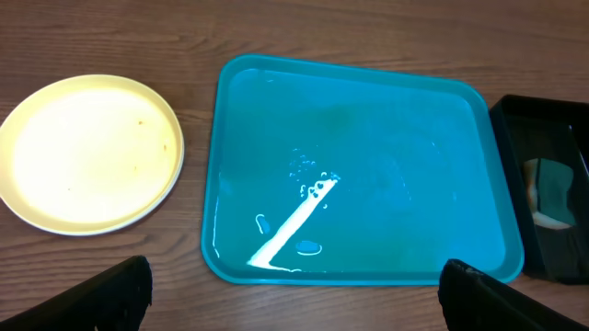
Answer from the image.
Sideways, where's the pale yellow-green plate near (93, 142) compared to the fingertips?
238 millimeters to the left, roughly.

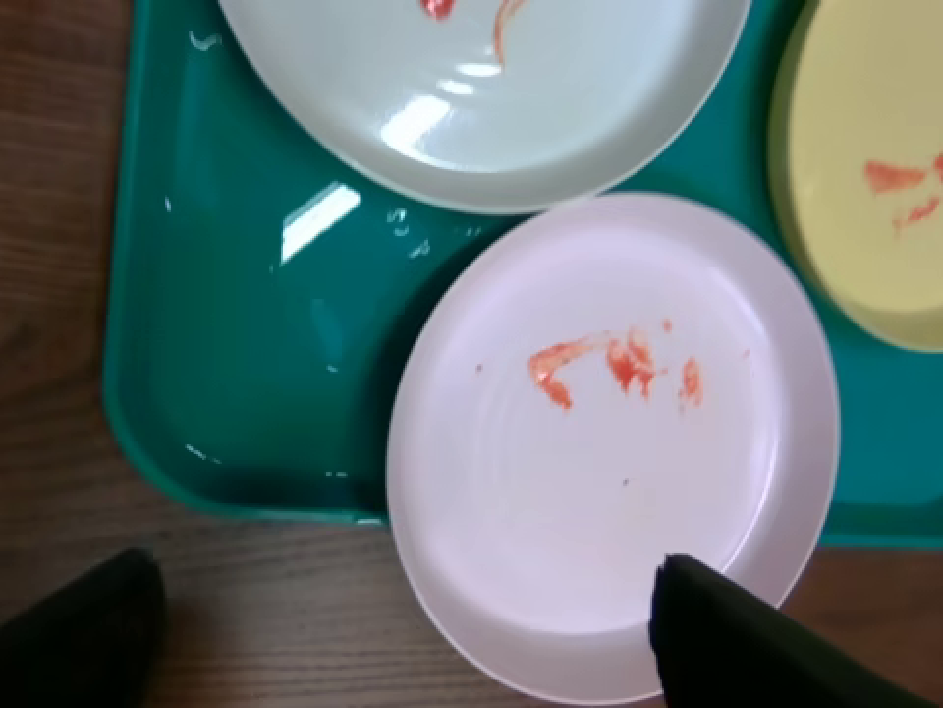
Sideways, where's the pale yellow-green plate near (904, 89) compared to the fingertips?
206 millimeters to the right, roughly.

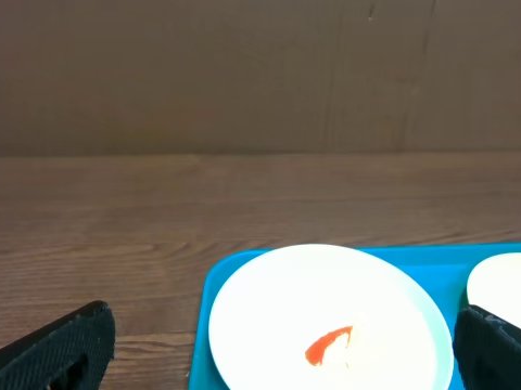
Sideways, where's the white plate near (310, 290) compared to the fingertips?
24 millimeters to the right, roughly.

